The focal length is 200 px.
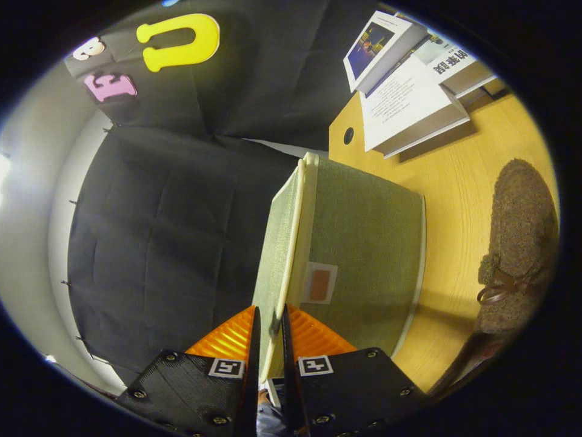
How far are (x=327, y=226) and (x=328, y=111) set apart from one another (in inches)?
26.10

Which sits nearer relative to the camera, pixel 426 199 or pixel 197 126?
pixel 426 199

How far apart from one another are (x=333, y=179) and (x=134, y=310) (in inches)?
47.00

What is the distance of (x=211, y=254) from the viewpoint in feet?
2.89

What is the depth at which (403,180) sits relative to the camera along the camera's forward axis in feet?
0.91

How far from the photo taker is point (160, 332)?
72.5 centimetres

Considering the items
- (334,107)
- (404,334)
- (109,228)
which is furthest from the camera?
(109,228)

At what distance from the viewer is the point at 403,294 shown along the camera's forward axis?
188 millimetres

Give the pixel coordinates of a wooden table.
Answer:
(459,182)

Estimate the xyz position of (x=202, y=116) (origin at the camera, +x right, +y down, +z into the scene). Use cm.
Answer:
(-42.5, -59.2, 80.0)

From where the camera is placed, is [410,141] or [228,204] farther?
[228,204]

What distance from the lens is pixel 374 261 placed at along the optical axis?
17.8 cm

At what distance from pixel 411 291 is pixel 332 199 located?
166 mm

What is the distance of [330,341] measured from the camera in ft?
0.28

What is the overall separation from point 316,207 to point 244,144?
97.8 cm

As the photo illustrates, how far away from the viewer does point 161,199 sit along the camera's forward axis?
0.87 m

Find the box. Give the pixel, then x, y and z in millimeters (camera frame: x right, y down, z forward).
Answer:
(367, 261), at (73, 45, 175)

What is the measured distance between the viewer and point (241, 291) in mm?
878

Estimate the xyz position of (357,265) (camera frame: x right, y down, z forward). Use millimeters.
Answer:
(62, 48, 170)
